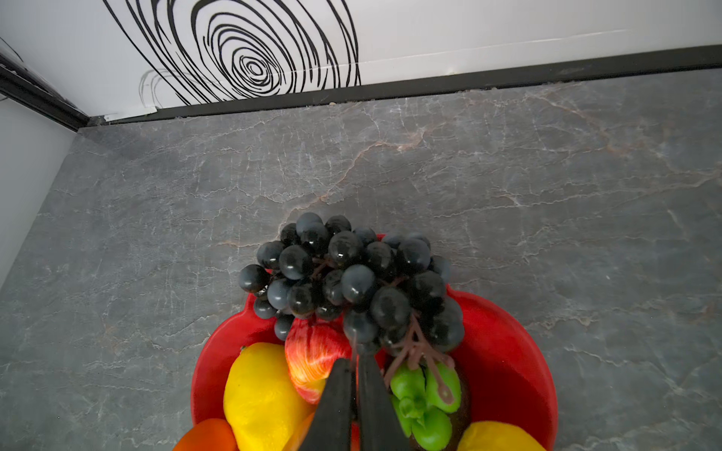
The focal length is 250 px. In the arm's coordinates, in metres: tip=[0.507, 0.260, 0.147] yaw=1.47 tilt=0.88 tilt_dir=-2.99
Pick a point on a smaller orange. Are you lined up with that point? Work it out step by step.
Smaller orange: at (209, 436)
Going straight down, the gripper lands at: (350, 367)
Error right in the picture ≈ -0.113 m
Error up in the picture ≈ -0.047 m
Picture right, in the arm's axes = (cos(yaw), sin(yaw)) = (cos(1.47), sin(1.47)) = (0.101, 0.995)
Picture up, in the arm's axes = (-sin(yaw), cos(yaw)) = (-0.995, 0.101)
Move = error right × picture right + error up × picture up = -0.113 × (0.101, 0.995) + (-0.047) × (-0.995, 0.101) = (0.035, -0.117) m
Goal = tip + move = (0.507, 0.260) + (0.035, -0.117) = (0.542, 0.143) m
Length of the move = √(0.035² + (-0.117)²) = 0.122 m
Lined up (within 0.02 m)? 0.122 ≥ 0.02, so no
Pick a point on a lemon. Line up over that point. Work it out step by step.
Lemon: at (264, 406)
Going straight down, the gripper lands at: (350, 367)
Error right in the picture ≈ -0.080 m
Error up in the picture ≈ -0.031 m
Picture right, in the arm's axes = (cos(yaw), sin(yaw)) = (cos(1.47), sin(1.47)) = (0.101, 0.995)
Picture up, in the arm's axes = (-sin(yaw), cos(yaw)) = (-0.995, 0.101)
Move = error right × picture right + error up × picture up = -0.080 × (0.101, 0.995) + (-0.031) × (-0.995, 0.101) = (0.023, -0.083) m
Goal = tip + move = (0.507, 0.260) + (0.023, -0.083) = (0.530, 0.177) m
Length of the move = √(0.023² + (-0.083)²) = 0.086 m
Lined up before moving (within 0.02 m)? 0.086 ≥ 0.02, so no
